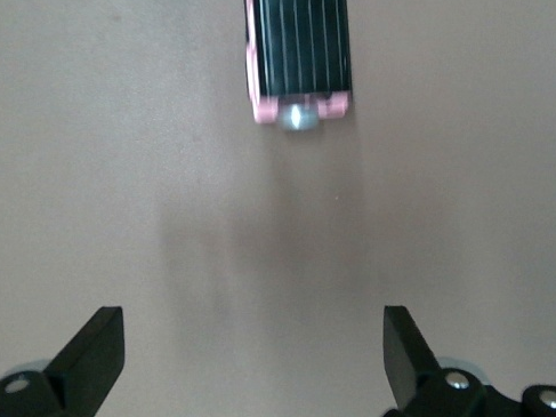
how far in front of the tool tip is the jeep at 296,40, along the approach 5.5 cm.
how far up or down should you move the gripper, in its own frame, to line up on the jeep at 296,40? Up: 10.9 cm.
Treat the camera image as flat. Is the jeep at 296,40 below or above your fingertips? Above.
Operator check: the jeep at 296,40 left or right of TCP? Right.
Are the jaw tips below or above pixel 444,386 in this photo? Above.
